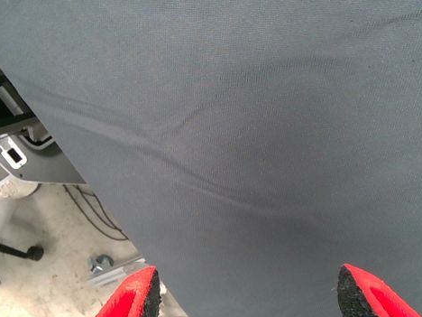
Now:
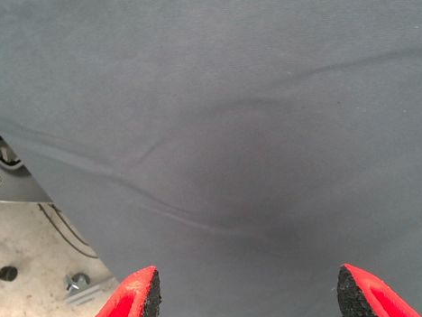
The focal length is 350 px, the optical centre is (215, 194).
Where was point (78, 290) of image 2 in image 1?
[102, 271]
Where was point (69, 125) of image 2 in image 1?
[99, 89]
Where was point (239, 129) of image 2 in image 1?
[291, 94]
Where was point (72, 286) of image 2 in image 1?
[96, 268]
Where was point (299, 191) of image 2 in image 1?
[357, 166]
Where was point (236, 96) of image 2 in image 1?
[290, 54]
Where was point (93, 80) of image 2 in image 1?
[126, 37]
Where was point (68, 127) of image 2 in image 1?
[98, 92]
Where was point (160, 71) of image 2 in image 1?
[203, 25]
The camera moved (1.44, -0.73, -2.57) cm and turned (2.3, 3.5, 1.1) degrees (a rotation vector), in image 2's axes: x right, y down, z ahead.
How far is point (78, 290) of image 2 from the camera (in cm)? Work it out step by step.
Same point in image 1: (102, 271)
Lens distortion: small
With the camera's turn undone = (102, 271) rotated by (-2.3, -3.5, -1.1) degrees = (78, 290)
Parallax in x = 78 − 78 = 0 px, too small to triangulate
Estimated depth ≈ 148.1 cm
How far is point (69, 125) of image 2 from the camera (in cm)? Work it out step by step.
Same point in image 1: (99, 89)
Lens distortion: small
With the camera's turn undone = (99, 89) rotated by (-2.3, -3.5, -1.1) degrees = (74, 104)
Parallax in y = 104 − 125 = -21 px
Pixels from centre = 104 − 194 = -90 px
Depth = (focal length × move down − pixels from centre × move ahead) ÷ parallax = (350 × (-0.73) − (-90) × (-2.57)) ÷ (-21) = (-255.5 − 231.3) ÷ (-21) = -486.8 ÷ (-21) = 23.2 cm
